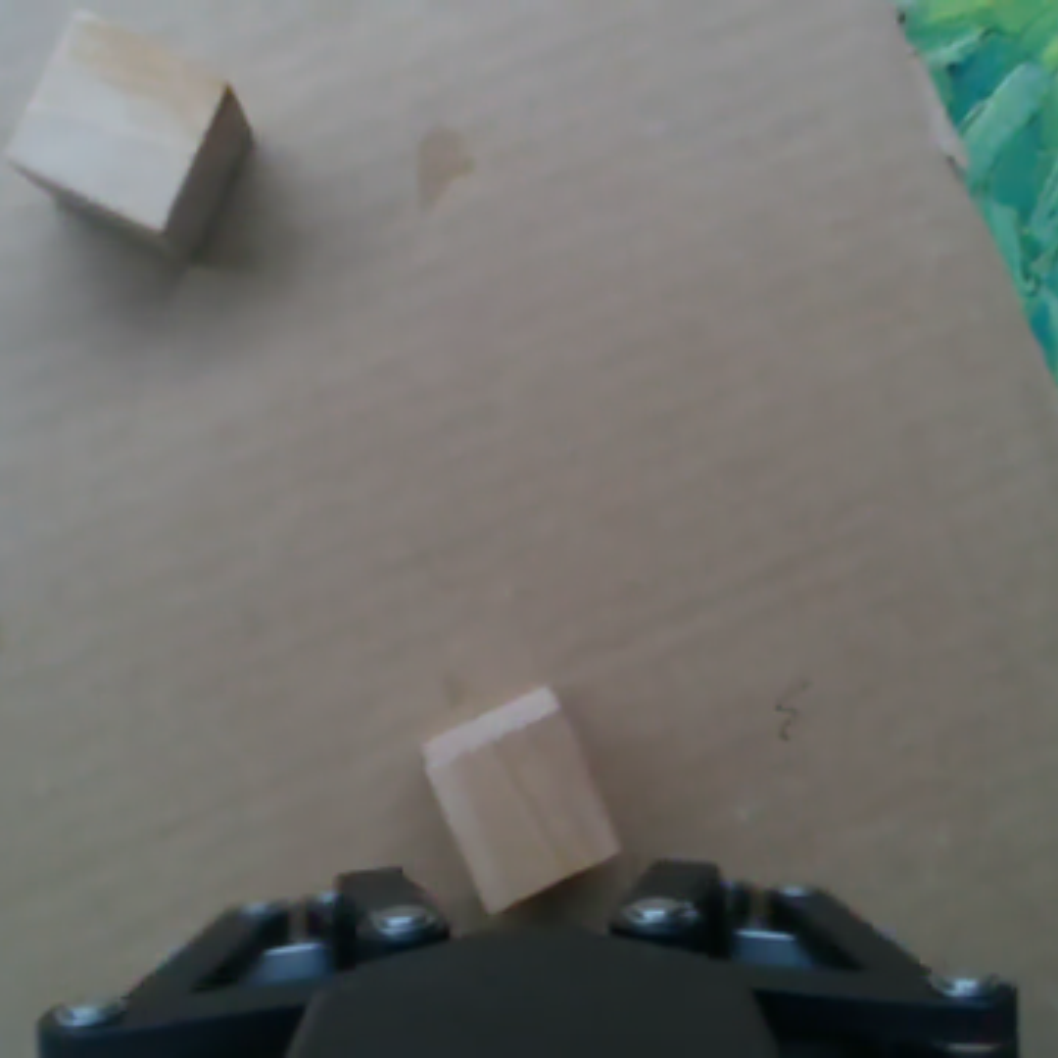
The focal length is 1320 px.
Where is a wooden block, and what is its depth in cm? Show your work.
Pixel: (521, 803)
Endpoints: (485, 719), (556, 881)
Size in the image = sqrt((556 - 485)**2 + (881 - 719)**2) = 177 px
True size ~ 3.3 cm
Distance from the camera = focal length * true size / size in the image = 1320 * 3.3 / 177 = 24.6 cm
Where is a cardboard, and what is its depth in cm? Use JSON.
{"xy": [104, 530], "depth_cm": 27.0}
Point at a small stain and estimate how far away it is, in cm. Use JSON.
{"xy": [448, 163], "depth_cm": 27.6}
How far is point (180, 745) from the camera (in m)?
0.272
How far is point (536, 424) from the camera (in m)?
0.278
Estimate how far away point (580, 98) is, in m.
0.279
